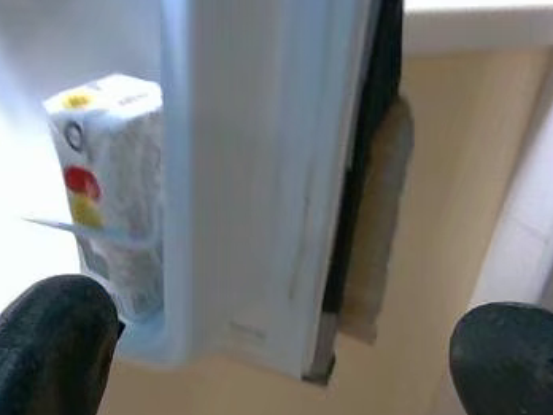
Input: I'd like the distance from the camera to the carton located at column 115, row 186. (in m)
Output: 0.240m
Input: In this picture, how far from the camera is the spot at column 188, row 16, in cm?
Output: 20.4cm
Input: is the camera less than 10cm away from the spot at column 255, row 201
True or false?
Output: False
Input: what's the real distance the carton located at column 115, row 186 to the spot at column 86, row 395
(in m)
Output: 0.161m
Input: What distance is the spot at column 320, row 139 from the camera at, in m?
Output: 0.264m
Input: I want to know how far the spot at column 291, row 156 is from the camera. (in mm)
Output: 268mm
